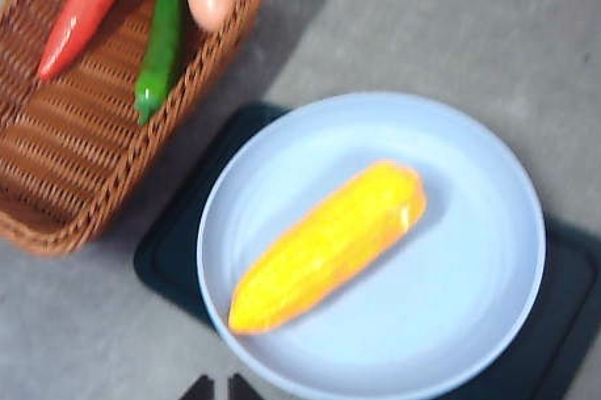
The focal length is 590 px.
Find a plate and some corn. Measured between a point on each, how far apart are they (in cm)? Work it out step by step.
Plate: at (470, 332), depth ≈ 33.4 cm
Corn: at (328, 245), depth ≈ 33.6 cm
Difference across the image ≈ 9.3 cm
Depth difference = 33.6 - 33.4 = 0.2 cm
Distance = √(difference across the image² + depth difference²) = √(9.3² + 0.2²) = 9.3 cm
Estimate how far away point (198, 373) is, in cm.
37.2
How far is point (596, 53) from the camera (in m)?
0.401
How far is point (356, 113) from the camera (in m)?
0.396
